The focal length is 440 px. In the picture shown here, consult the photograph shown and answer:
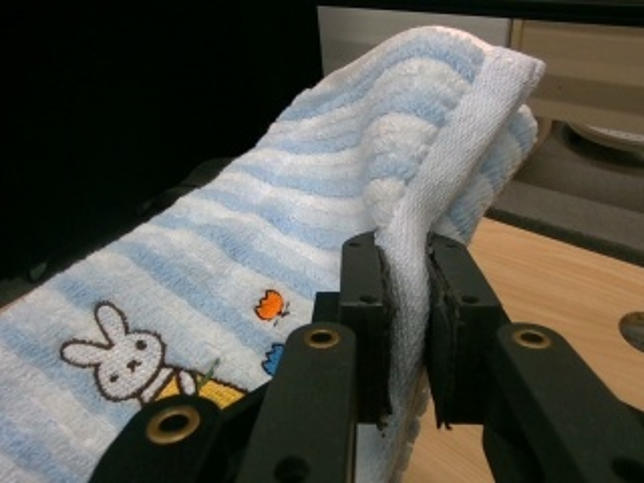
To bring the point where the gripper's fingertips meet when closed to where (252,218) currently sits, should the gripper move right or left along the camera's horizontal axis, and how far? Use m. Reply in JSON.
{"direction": "left", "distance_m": 0.041}

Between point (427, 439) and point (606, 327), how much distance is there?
0.627ft

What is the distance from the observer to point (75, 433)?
95mm

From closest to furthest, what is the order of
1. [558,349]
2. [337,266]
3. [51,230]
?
[558,349], [337,266], [51,230]

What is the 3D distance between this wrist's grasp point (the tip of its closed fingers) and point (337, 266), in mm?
17

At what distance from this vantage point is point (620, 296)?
1.251 ft

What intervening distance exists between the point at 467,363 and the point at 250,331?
5.0cm

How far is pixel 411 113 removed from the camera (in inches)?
5.03

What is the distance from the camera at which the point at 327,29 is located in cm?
142.6

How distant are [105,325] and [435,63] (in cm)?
11.5

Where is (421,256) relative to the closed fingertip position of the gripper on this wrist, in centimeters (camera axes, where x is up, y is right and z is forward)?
(0.3, 0.4, -1.4)

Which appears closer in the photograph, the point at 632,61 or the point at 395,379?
the point at 395,379

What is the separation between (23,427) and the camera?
3.75 inches

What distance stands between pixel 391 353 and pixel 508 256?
0.400m

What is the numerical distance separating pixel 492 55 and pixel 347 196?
5.9cm

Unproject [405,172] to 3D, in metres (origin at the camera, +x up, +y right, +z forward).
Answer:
(0.019, 0.022, 0.115)

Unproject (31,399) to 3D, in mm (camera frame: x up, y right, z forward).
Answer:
(-33, -61, 98)

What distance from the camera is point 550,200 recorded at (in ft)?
4.827

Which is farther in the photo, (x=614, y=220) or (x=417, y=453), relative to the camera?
(x=614, y=220)

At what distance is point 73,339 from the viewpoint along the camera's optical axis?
10.4 cm

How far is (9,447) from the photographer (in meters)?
0.094

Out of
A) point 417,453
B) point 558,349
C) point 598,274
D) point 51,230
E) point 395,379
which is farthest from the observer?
point 51,230

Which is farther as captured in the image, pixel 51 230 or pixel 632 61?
pixel 51 230

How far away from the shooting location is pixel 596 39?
1091mm

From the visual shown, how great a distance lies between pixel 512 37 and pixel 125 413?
142.1 cm

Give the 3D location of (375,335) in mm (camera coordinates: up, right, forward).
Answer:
(-16, 10, 77)

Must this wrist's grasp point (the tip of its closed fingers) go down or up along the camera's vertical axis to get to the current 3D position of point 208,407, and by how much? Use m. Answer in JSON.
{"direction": "down", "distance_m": 0.016}
